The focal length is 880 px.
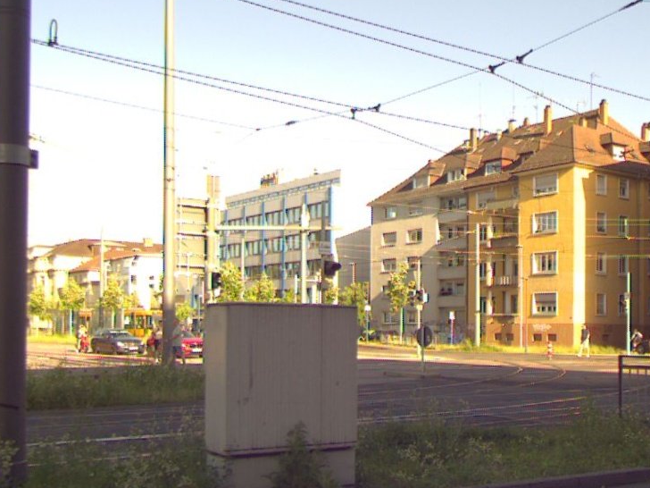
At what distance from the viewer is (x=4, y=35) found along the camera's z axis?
19.5 ft

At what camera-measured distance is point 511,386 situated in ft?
56.4

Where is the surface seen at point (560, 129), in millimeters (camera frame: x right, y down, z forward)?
(20715, -9664, 77537)

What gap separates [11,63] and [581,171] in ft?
236

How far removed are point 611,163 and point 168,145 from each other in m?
53.0

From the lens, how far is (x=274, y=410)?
652cm

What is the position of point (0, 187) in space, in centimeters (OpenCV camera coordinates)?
(-212, -35, 586)

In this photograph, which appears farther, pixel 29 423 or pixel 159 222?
pixel 159 222

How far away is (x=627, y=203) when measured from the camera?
253 ft

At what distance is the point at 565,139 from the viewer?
7490cm

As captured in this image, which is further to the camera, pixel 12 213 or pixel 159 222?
pixel 159 222

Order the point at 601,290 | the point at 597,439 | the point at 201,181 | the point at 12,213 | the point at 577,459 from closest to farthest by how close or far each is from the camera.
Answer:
the point at 12,213 < the point at 577,459 < the point at 597,439 < the point at 201,181 < the point at 601,290

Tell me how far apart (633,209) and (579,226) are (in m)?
7.52

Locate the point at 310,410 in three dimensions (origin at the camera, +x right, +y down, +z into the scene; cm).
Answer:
(-11, 123, 670)

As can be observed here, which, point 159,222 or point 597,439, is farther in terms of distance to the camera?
point 159,222

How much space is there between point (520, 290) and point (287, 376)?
236 ft

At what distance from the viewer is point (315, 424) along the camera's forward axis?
264 inches

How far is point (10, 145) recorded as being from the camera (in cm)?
594

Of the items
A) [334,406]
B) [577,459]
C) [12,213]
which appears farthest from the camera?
[577,459]

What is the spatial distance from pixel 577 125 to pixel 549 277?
13783 mm

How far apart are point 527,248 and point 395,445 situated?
229 ft

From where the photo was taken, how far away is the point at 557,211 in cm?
7356

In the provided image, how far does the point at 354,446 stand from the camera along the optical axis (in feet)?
25.0
